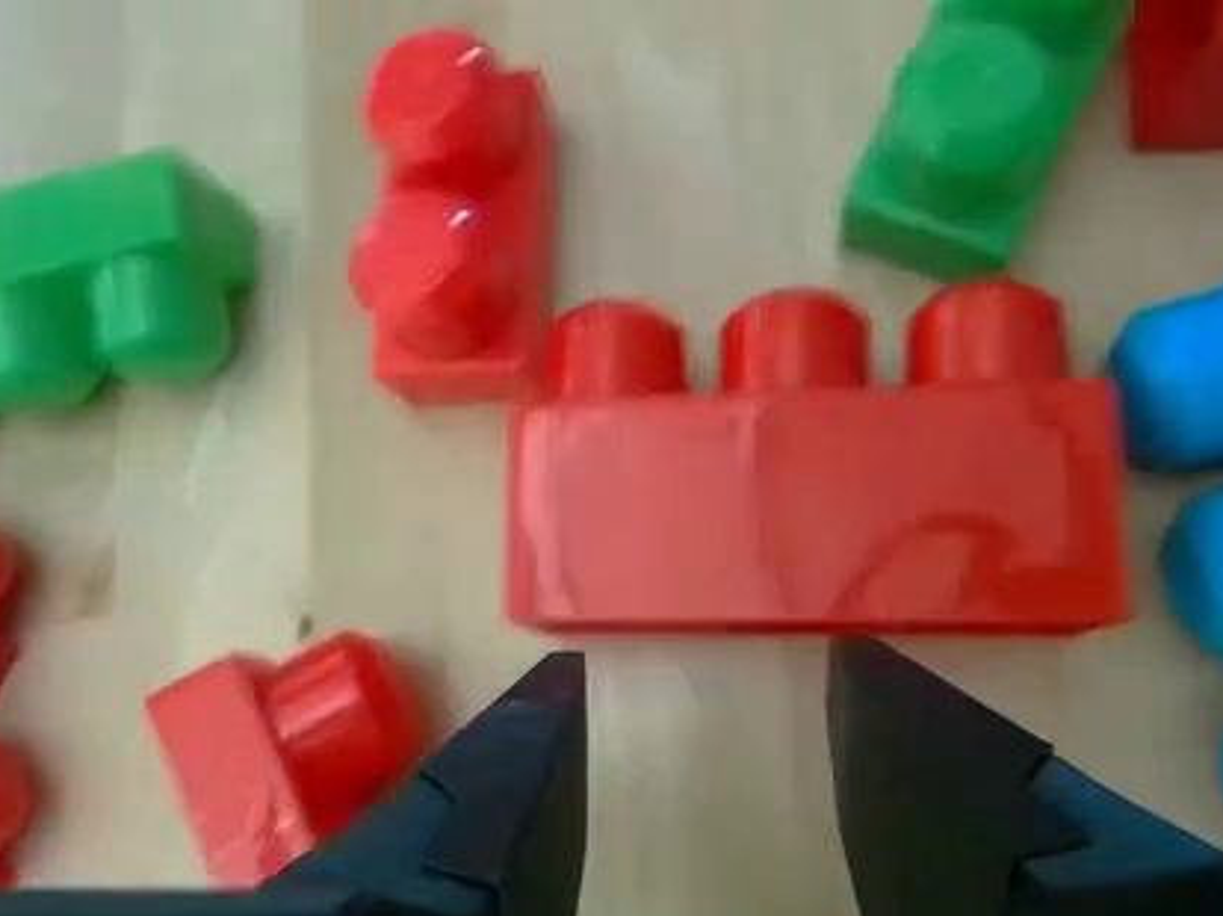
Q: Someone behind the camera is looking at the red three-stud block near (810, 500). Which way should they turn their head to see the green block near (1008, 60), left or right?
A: right
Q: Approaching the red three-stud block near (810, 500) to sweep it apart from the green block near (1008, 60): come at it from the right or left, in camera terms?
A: right
